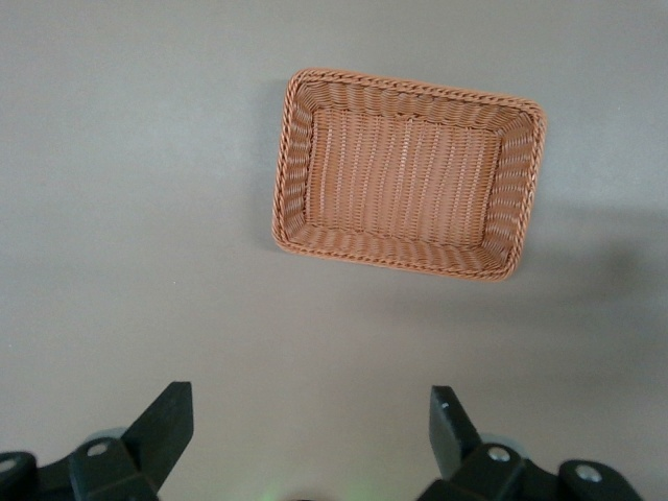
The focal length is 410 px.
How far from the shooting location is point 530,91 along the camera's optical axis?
57.2 centimetres

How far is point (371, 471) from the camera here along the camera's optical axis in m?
0.681

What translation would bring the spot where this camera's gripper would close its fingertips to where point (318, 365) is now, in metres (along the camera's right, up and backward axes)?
(-0.019, -0.116, -0.487)

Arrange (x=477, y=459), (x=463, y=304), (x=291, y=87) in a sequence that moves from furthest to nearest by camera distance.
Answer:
(x=463, y=304) → (x=291, y=87) → (x=477, y=459)

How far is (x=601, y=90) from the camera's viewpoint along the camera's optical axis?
0.570m

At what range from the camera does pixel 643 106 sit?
0.573 metres

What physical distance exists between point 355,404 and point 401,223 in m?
0.303

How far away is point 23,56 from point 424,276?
2.187 feet

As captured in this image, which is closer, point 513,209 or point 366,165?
point 513,209

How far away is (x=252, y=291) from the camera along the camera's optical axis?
0.632m

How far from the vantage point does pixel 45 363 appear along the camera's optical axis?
0.660 m

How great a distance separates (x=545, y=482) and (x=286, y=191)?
1.613 feet

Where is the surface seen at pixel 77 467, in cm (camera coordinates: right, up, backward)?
(-6.5, -5.3, -10.0)

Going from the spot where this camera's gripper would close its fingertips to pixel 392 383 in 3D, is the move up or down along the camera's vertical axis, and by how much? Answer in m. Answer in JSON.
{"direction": "down", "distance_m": 0.146}

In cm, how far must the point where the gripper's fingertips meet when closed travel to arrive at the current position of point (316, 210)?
46.2

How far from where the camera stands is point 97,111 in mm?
589

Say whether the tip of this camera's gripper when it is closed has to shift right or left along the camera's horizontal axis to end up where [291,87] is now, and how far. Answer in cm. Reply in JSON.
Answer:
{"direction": "left", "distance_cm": 4.9}

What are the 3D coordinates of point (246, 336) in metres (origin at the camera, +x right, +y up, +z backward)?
(-0.144, -0.130, -0.645)

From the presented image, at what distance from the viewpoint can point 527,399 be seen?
653 mm

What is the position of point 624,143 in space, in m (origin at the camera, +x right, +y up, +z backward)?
(0.418, 0.162, -0.582)

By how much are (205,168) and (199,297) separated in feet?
0.657

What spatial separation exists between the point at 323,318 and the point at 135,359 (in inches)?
12.42

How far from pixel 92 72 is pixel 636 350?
0.929 m

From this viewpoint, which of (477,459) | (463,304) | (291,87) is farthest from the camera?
(463,304)

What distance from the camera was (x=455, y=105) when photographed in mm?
538

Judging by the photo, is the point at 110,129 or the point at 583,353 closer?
the point at 110,129
